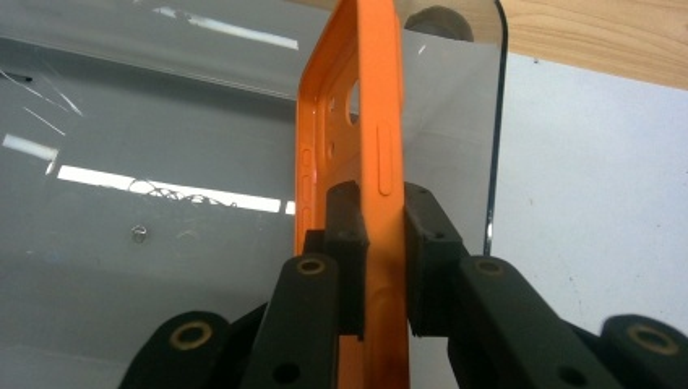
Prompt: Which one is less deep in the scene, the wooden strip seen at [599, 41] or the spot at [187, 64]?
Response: spot at [187, 64]

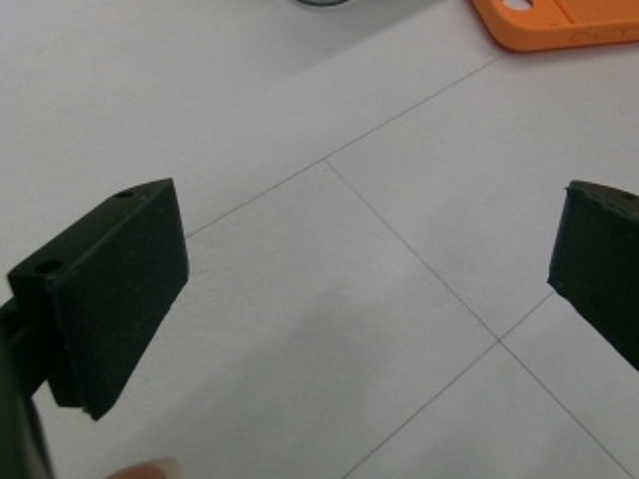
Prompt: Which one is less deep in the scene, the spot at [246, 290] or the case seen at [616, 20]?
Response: spot at [246, 290]

